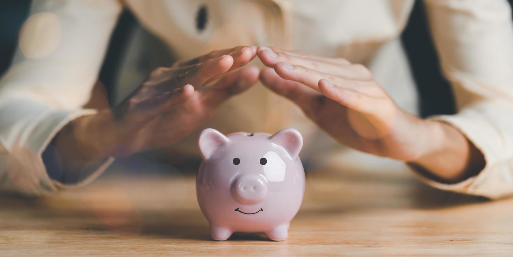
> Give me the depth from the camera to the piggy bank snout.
46.8 centimeters
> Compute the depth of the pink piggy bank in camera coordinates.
46.9 centimeters
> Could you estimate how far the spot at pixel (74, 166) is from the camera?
63.9 centimeters
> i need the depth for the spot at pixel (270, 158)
48.3 centimeters
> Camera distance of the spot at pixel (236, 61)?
51.7 centimeters
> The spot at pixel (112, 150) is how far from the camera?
61.5 centimeters
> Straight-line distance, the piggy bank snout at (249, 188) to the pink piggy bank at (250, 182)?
0.5 centimeters
